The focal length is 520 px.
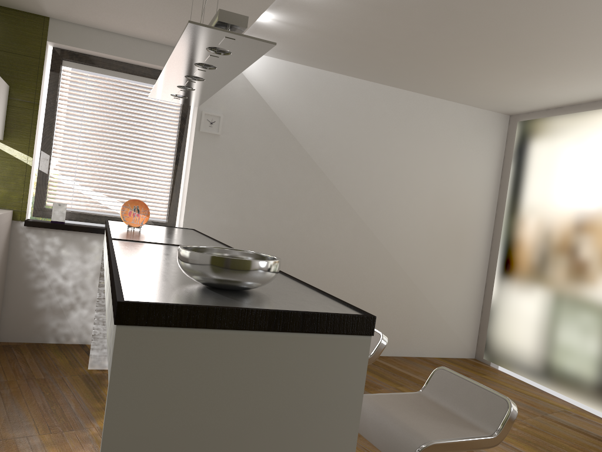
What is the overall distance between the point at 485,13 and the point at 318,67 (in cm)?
196

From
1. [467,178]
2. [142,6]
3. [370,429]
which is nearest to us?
[370,429]

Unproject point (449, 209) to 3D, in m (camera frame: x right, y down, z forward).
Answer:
(1.60, -0.17, 5.62)

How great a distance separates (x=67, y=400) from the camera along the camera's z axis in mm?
3312

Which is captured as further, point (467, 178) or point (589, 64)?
point (467, 178)

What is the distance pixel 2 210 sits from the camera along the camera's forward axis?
13.1ft

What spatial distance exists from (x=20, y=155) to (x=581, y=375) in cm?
512

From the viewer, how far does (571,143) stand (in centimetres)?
498

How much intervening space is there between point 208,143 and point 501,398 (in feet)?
11.5

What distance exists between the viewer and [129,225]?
10.8 feet

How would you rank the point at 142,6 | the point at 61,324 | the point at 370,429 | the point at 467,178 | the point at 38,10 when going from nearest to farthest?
the point at 370,429, the point at 142,6, the point at 38,10, the point at 61,324, the point at 467,178

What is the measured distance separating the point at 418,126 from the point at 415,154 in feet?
0.96

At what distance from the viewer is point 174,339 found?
1.21 metres

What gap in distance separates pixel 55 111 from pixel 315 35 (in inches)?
90.4

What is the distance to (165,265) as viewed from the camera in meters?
1.86

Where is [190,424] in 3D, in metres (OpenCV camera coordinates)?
(-0.26, 0.47, 1.24)

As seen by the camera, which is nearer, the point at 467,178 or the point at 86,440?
the point at 86,440

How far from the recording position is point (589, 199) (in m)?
4.72

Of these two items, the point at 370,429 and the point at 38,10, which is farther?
the point at 38,10

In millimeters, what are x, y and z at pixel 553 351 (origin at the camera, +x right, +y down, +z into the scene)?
(2372, 1173, 4897)

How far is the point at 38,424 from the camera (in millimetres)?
2939

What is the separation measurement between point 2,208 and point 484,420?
3.96 meters

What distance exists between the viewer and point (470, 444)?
1661mm
